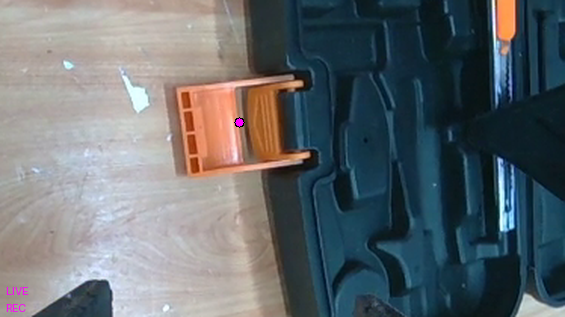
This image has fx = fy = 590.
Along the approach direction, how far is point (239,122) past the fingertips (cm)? 10.8cm
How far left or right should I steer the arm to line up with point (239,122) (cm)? 0.1cm to the right
